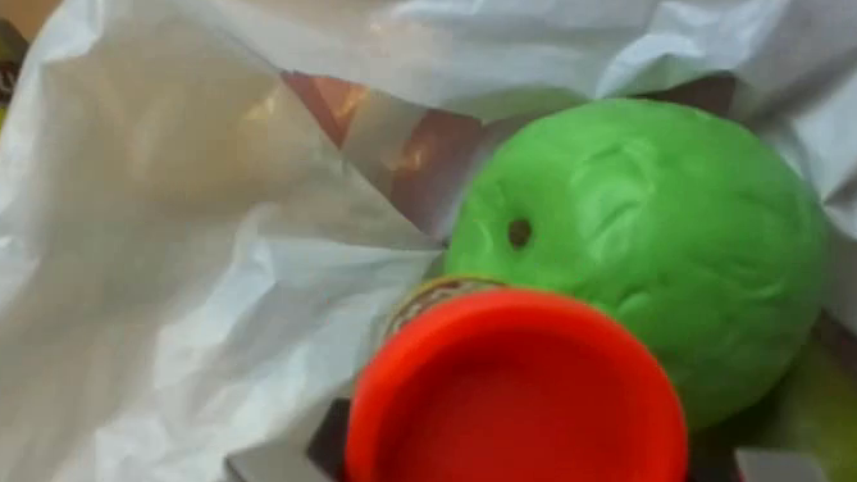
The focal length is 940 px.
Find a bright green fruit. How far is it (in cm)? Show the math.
Location: (642, 209)
Opposite edges: (506, 143), (807, 335)
Apparent span = √((807 - 506)² + (335 - 143)²) = 357 px
True span ≈ 7.5 cm
Distance from the camera = focal length × true span / apparent span = 940 × 7.5 / 357 = 19.7 cm
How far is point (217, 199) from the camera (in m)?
0.225
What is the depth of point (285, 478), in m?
0.119
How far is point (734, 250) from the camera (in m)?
0.185
